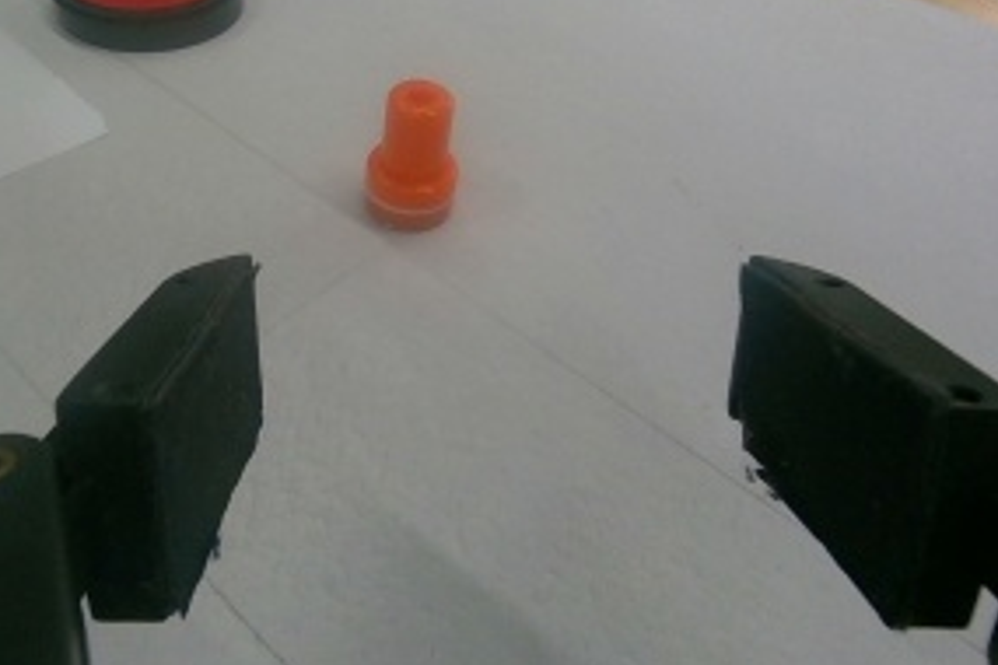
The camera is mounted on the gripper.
1. Okay, and how long is the small orange plastic stamp? Measure in m. Just the number.
0.041
2. More than 0.013 m wide: is that true of the small orange plastic stamp? Answer yes or no.
yes
